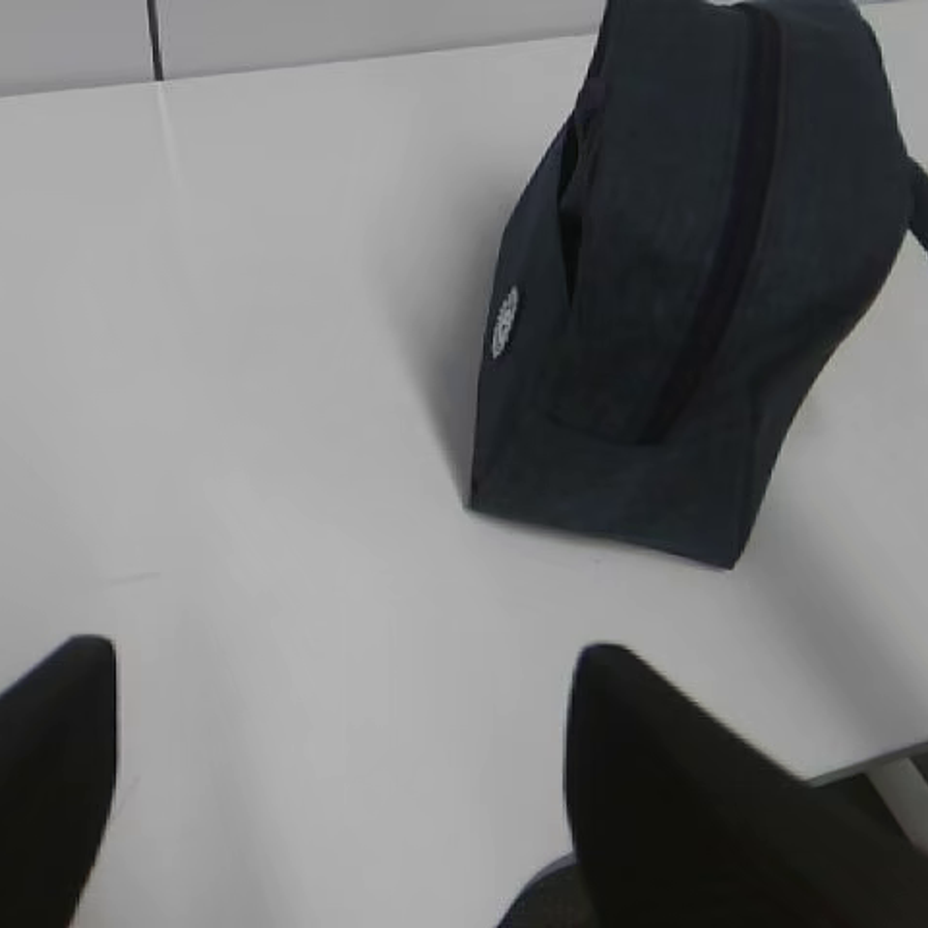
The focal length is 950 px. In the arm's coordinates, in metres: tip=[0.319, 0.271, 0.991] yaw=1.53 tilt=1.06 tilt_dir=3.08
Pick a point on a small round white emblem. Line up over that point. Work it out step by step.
Small round white emblem: at (507, 325)
Going straight down, the gripper lands: below the picture
Error right in the picture ≈ 0.079 m
Error up in the picture ≈ 0.246 m
Picture right, in the arm's axes = (cos(yaw), sin(yaw)) = (cos(1.53), sin(1.53)) = (0.041, 0.999)
Picture up, in the arm's axes = (-sin(yaw), cos(yaw)) = (-0.999, 0.041)
Move = error right · picture right + error up · picture up = 0.079 · (0.041, 0.999) + 0.246 · (-0.999, 0.041) = (-0.243, 0.089) m
New position = tip + move = (0.319, 0.271) + (-0.243, 0.089) = (0.076, 0.360) m
Length of the move = √((-0.243)² + 0.089²) = 0.259 m
Already lined up (within 0.02 m)? 0.259 ≥ 0.02, so no
